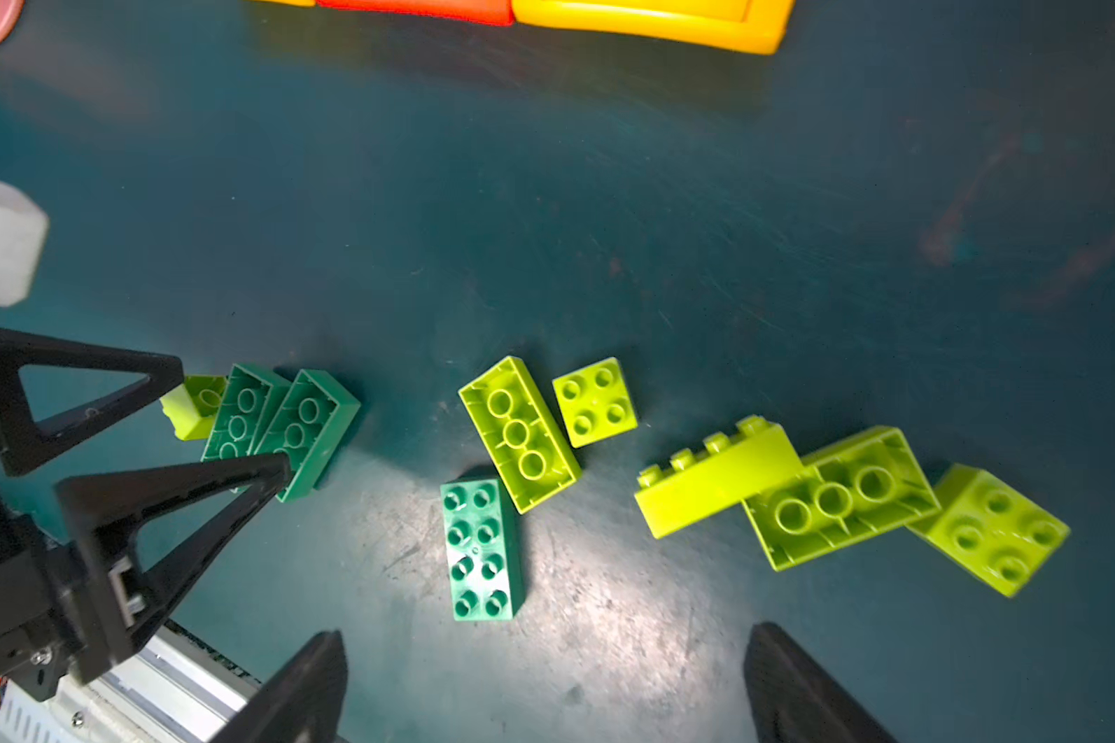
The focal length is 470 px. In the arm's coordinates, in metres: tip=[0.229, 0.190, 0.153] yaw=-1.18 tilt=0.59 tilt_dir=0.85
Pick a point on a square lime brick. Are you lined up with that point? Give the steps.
Square lime brick: at (992, 530)
Spot straight below the gripper: (618, 532)
Offset right in the image ≈ 0.142 m
Offset up in the image ≈ 0.012 m
Image right, in the arm's axes = (cos(yaw), sin(yaw)) = (cos(-1.18), sin(-1.18)) = (0.381, -0.925)
Image up, in the arm's axes = (-sin(yaw), cos(yaw)) = (0.925, 0.381)
Move = offset right × image right + offset up × image up = 0.142 × (0.381, -0.925) + 0.012 × (0.925, 0.381) = (0.065, -0.127) m
Target = tip + move = (0.229, 0.190) + (0.065, -0.127) = (0.294, 0.063) m
Length of the move = √(0.065² + (-0.127)²) = 0.143 m
Lined up (within 0.02 m)? 0.143 ≥ 0.02, so no
